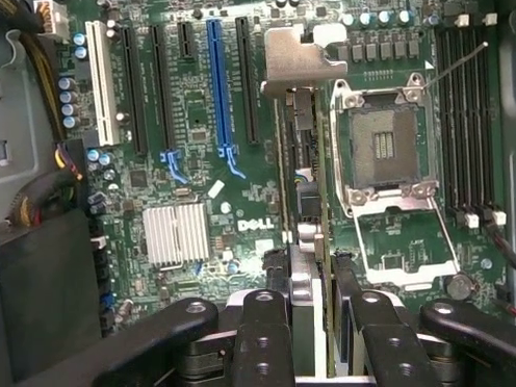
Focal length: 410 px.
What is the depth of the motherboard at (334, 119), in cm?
30.2
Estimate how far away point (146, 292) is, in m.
0.305
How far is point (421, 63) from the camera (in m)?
0.301
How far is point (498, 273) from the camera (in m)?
0.316
